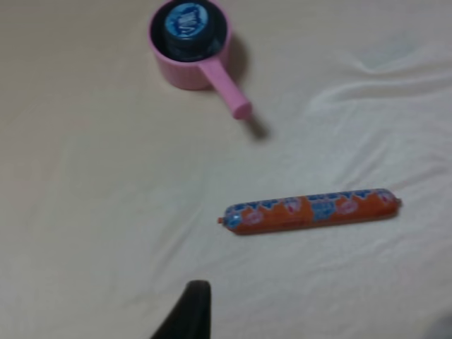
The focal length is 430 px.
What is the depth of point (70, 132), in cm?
46.4
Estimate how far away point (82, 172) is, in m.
0.448
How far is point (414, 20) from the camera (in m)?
0.504
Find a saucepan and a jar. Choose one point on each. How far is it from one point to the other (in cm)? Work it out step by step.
Saucepan: pixel (186, 73), depth ≈ 44.1 cm
Jar: pixel (187, 22), depth ≈ 40.7 cm
Difference across the image ≈ 4.1 cm
Depth difference = 44.1 − 40.7 = 3.4 cm
Distance = √(difference across the image² + depth difference²) = √(4.1² + 3.4²) = 5.3 cm
